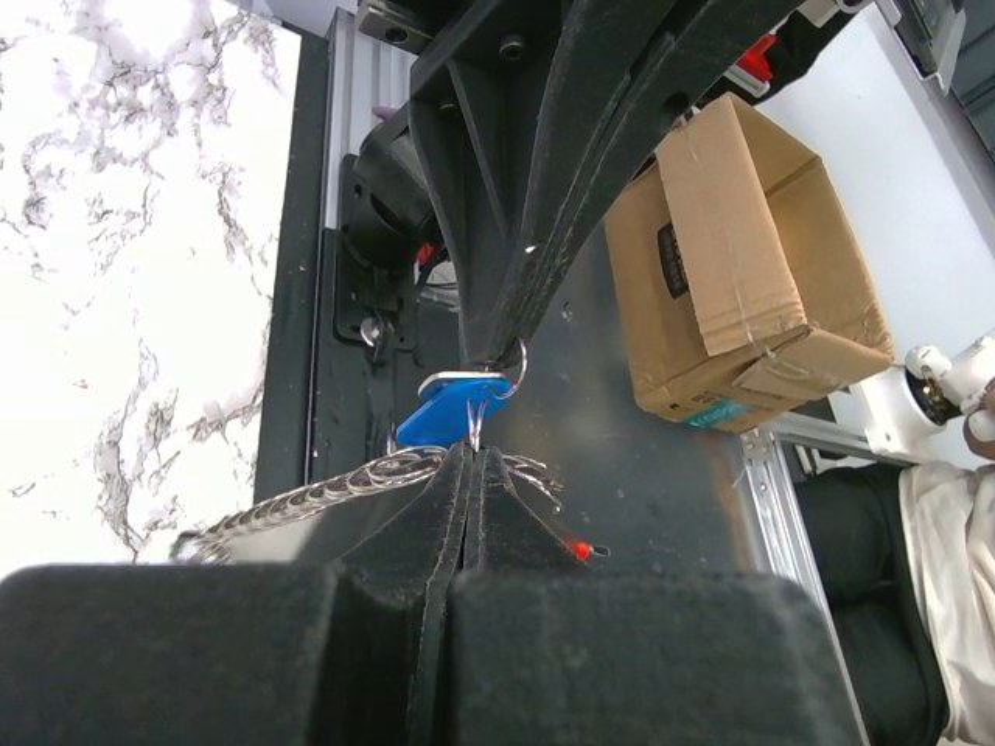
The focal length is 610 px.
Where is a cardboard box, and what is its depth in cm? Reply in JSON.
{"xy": [743, 288], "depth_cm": 52.7}
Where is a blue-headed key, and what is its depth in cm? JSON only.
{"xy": [440, 423], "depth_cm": 18.5}
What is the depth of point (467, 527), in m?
0.092
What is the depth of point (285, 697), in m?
0.031
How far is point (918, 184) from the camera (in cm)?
211.0
